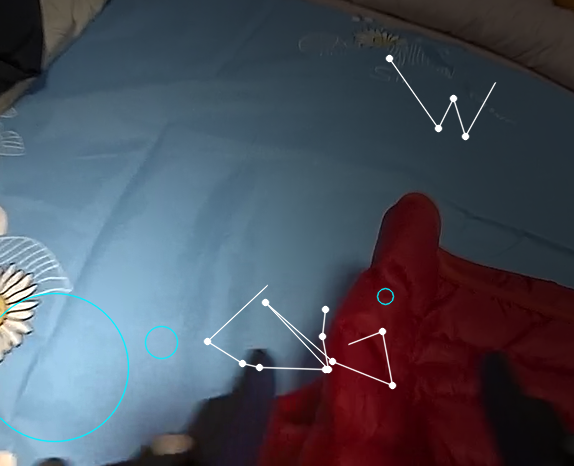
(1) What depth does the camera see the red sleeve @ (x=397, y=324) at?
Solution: 16.2 centimetres
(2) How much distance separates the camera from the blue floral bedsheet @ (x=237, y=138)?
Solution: 33.7 centimetres
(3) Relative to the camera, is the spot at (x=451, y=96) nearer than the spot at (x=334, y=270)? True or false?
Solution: false
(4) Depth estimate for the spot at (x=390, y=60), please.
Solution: 45.7 centimetres
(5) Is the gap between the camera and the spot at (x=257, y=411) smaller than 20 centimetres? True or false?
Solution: true
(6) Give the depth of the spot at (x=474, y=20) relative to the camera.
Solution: 51.5 centimetres
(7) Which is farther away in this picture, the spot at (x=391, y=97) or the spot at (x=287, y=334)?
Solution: the spot at (x=391, y=97)
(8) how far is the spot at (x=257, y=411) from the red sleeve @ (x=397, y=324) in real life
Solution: 8.1 centimetres
